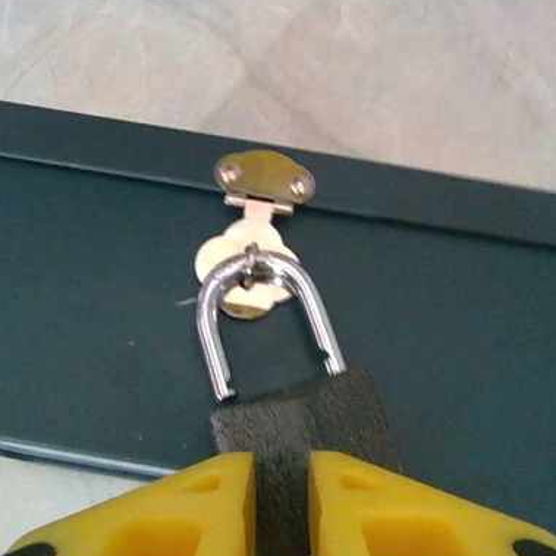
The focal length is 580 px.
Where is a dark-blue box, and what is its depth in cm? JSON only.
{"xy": [30, 294], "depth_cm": 12.0}
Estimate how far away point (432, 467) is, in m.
0.111
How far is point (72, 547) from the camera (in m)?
0.064
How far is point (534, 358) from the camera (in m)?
0.122
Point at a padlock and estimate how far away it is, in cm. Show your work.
Pixel: (307, 420)
Edge pixels: (211, 424), (365, 375)
Size in the image = √((365 - 211)² + (424 - 375)²) = 162 px
Real size ≈ 3.1 cm
Distance = focal length · real size / size in the image = 580 · 3.1 / 162 = 11.1 cm
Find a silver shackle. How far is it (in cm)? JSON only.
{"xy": [307, 297], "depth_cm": 11.9}
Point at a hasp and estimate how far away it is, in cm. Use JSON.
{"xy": [266, 181], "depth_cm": 12.9}
